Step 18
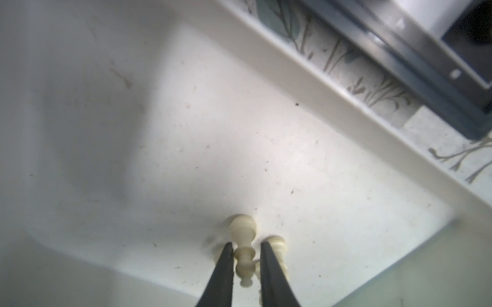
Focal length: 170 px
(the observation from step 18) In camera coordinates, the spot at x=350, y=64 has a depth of 0.075 meters.
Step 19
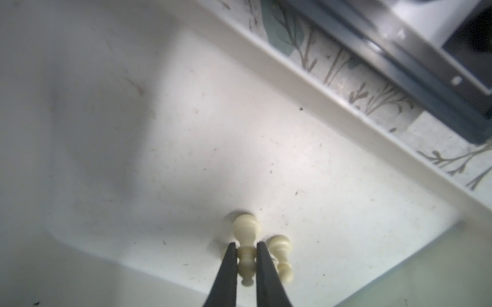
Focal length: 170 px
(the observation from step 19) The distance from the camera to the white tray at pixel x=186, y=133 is 0.089 meters.
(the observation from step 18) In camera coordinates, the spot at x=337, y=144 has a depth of 0.088 meters.
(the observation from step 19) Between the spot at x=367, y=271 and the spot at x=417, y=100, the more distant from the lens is the spot at x=367, y=271.
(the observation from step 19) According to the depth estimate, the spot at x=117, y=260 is 0.138 meters from the camera.
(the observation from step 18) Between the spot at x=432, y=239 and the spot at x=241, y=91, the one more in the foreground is the spot at x=241, y=91.
